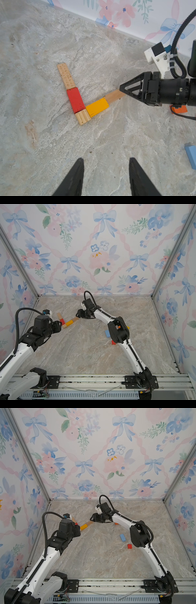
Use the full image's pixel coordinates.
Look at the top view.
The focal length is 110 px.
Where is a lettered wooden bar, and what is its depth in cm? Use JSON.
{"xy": [66, 75], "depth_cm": 29.4}
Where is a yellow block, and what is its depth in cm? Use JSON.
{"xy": [97, 107], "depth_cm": 29.0}
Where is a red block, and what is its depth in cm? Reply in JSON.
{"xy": [75, 100], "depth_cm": 27.8}
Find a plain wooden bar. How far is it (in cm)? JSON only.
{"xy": [112, 97], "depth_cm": 31.8}
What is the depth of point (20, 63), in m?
0.283
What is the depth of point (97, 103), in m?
0.294
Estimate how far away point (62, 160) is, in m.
0.237
